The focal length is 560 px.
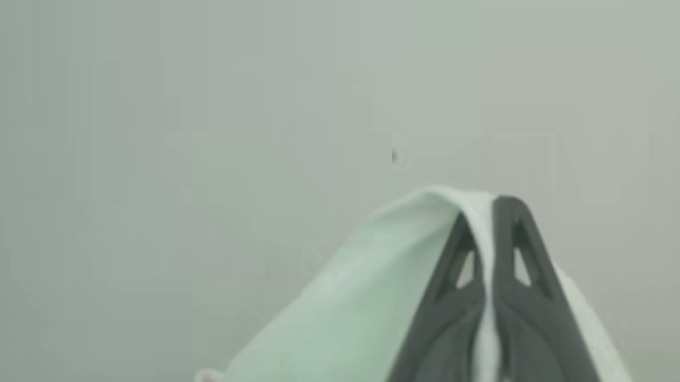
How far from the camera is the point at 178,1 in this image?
0.419 m

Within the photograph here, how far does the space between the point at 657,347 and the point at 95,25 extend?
58.3cm

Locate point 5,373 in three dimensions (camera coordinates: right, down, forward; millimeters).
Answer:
(-247, 137, 491)

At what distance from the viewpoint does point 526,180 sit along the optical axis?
0.475 meters

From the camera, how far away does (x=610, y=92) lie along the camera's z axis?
45.7 centimetres

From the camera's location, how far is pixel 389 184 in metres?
0.466

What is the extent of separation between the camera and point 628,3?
17.11 inches

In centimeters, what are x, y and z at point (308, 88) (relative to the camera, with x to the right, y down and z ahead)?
(-2.3, -7.8, 44.1)

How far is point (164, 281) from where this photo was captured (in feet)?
1.567

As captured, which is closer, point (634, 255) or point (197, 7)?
point (197, 7)

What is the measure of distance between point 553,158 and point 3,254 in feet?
1.406

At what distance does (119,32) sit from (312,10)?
130mm

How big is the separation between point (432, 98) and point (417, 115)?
0.060 feet

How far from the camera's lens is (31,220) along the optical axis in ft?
1.500

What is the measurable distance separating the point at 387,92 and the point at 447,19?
7.5 cm

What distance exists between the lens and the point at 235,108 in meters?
0.442

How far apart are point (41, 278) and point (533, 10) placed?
42.8cm

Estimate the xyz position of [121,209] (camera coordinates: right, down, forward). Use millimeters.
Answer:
(-155, 13, 459)

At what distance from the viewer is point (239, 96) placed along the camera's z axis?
0.440 metres
